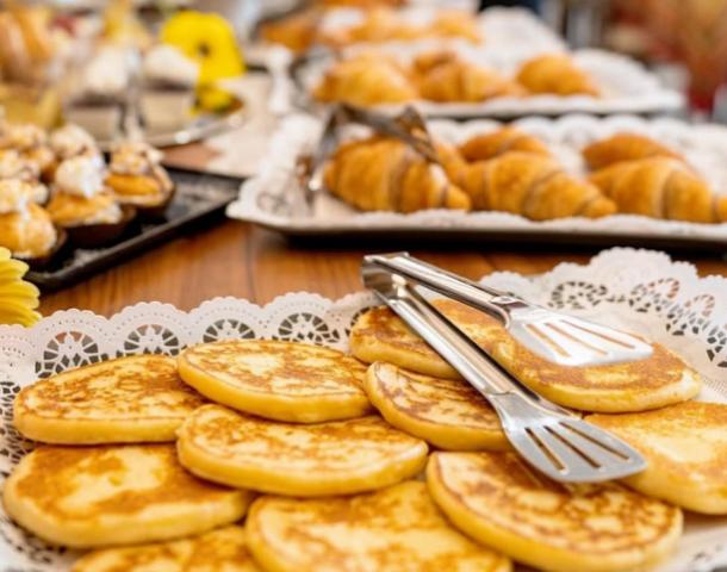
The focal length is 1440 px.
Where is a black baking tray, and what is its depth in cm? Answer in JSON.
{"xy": [143, 234], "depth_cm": 97.4}
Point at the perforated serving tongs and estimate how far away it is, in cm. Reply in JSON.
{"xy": [524, 317], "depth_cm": 72.7}
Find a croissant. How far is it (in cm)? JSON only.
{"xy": [533, 188], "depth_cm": 101.7}
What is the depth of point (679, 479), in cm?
68.7
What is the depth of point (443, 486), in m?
0.679
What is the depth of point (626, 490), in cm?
69.0
